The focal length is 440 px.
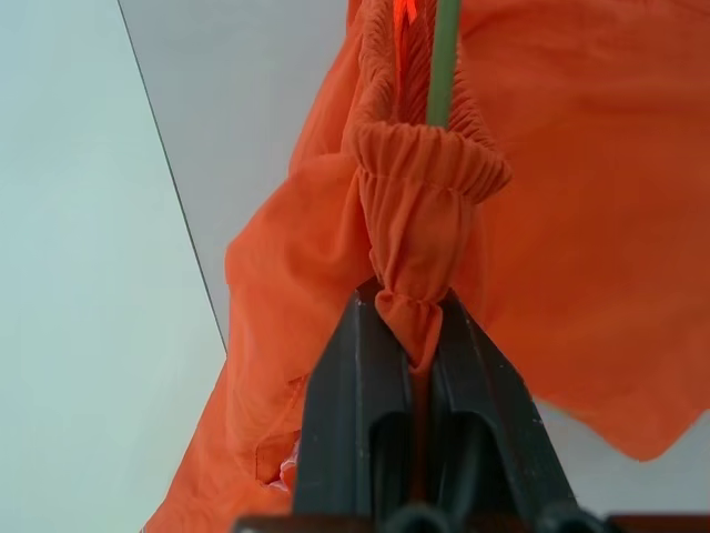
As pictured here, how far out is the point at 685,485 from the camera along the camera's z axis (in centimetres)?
21.4

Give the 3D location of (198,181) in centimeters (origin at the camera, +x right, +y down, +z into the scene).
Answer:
(-10.8, -6.0, 30.2)

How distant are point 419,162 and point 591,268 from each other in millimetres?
194

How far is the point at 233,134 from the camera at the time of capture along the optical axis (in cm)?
29.5

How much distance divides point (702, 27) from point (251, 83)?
0.830 ft

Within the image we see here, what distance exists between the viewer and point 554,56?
22.1 cm

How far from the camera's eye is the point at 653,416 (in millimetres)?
215

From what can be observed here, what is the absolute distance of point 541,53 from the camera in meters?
0.221

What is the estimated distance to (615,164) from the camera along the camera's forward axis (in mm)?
220

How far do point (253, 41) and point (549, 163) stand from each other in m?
0.208

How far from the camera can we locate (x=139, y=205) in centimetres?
31.5

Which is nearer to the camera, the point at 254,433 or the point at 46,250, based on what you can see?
the point at 254,433

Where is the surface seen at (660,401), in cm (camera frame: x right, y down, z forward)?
(15.4, 6.7, 21.5)

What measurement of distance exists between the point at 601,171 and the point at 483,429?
20.7 cm

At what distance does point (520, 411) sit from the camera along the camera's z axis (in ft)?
0.204

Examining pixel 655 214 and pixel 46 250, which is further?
pixel 46 250

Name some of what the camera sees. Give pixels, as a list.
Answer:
- green strand (445, 61)

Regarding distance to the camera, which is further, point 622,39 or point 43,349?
point 43,349
